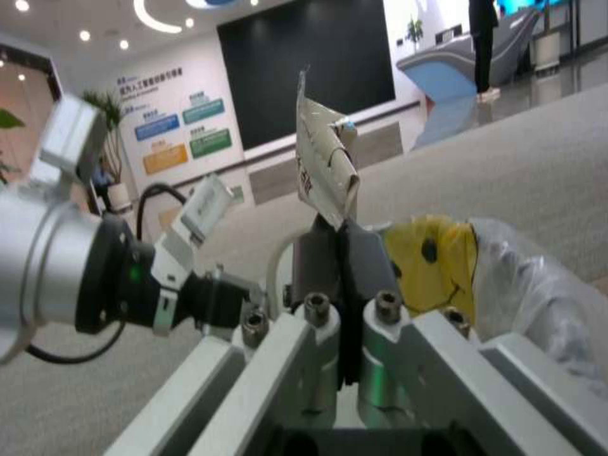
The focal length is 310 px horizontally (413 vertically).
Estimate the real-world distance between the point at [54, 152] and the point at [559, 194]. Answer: That's roughly 59.4 in.
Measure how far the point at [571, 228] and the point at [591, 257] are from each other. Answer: The distance is about 6.8 in.
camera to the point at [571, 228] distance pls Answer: I'd estimate 38.0 in.
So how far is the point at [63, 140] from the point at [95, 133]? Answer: About 0.8 in, straight-line.
